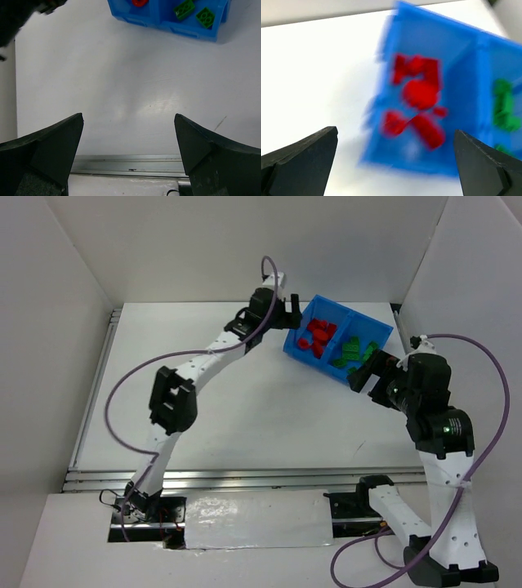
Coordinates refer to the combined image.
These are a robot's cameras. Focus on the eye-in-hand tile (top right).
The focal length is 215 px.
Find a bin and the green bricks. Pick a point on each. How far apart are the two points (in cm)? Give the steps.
Bin: at (435, 47), depth: about 38.7 cm
Green bricks: at (503, 105), depth: about 41.8 cm
Offset across the image: about 17.3 cm
Depth offset = 41.8 - 38.7 = 3.1 cm
Total distance = sqrt(offset across the image^2 + depth offset^2) = sqrt(17.3^2 + 3.1^2) = 17.6 cm
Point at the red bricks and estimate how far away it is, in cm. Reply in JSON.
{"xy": [416, 91], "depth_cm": 36.9}
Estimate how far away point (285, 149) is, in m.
0.101
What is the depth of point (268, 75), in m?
0.338
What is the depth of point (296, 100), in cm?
33.7
